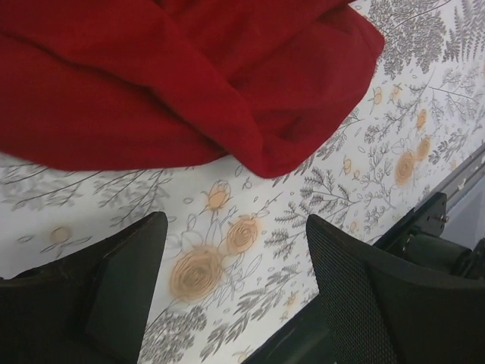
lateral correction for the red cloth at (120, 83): left
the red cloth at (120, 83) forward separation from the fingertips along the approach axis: 0.03 meters
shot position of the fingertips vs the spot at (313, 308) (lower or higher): higher
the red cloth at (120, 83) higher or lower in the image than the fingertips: higher
